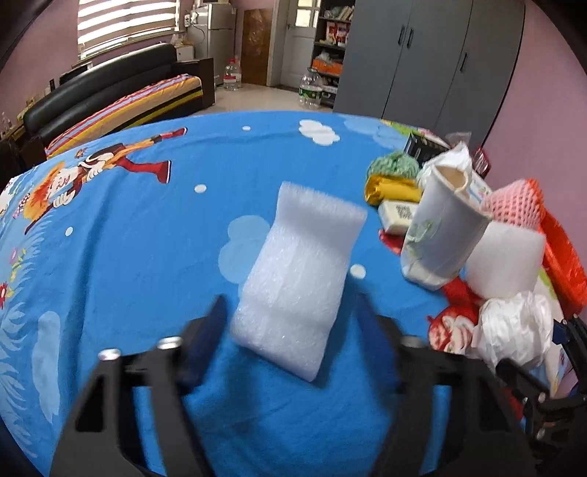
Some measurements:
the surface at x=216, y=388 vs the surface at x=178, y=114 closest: surface at x=216, y=388
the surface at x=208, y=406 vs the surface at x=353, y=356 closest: surface at x=208, y=406
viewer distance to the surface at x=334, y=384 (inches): 4.4
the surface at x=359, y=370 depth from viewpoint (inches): 4.7
